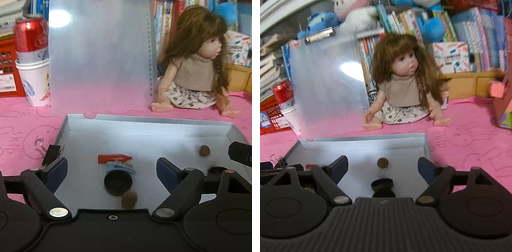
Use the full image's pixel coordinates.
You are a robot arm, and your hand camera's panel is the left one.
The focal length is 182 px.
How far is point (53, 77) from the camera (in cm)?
33.0
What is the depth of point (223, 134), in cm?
29.7
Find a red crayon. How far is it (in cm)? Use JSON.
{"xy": [114, 158], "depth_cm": 24.3}
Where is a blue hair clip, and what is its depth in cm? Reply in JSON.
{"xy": [121, 168], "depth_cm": 22.1}
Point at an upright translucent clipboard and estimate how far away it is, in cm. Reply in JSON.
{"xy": [99, 43], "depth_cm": 34.6}
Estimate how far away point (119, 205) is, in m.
0.189
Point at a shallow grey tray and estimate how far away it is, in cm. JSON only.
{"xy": [138, 128], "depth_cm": 29.0}
